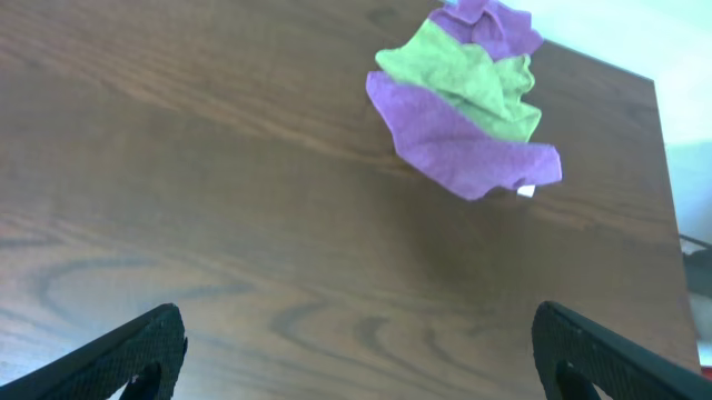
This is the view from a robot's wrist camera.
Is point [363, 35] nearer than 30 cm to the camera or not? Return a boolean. false
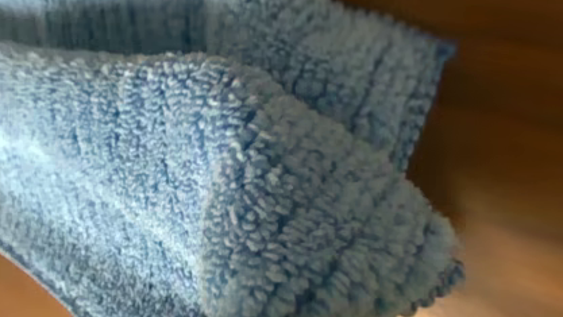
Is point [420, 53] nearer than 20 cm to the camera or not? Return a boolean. true
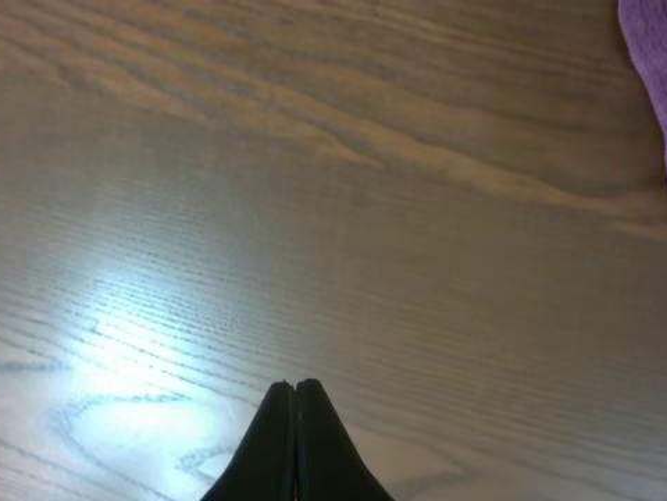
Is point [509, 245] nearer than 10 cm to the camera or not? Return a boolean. false
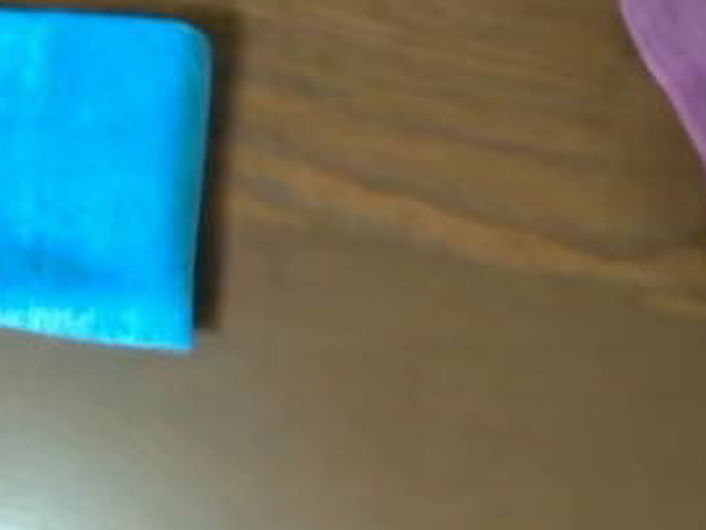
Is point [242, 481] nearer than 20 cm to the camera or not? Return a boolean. false
